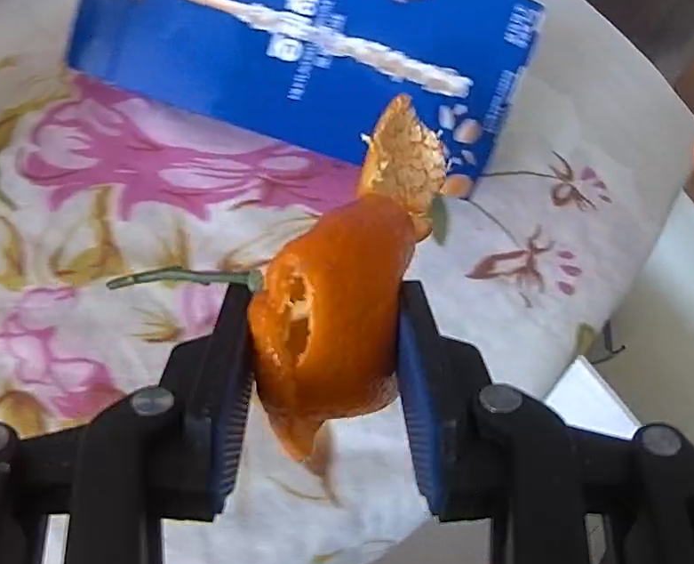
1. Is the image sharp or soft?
Slightly soft and grainy
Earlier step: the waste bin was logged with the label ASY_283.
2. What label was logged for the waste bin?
The waste bin was logged with the label ASY_283.
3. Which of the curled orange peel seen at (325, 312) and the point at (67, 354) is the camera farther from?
Measured from the camera, the farther of the curled orange peel seen at (325, 312) and the point at (67, 354) is the point at (67, 354).
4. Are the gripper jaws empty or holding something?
Holding something
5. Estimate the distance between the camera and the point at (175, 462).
From the lens, the point at (175, 462) is about 2.9 inches away.
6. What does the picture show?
A black gripper holds a piece of orange peel above a floral-patterned cloth, with a blue package lying nearby.
